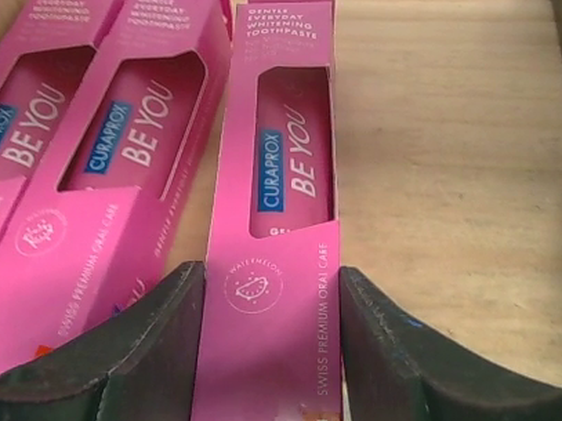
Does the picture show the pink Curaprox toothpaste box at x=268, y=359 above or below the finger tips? below
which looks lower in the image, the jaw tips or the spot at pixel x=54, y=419 the spot at pixel x=54, y=419
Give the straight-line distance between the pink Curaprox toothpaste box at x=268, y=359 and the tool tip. ~2.6cm
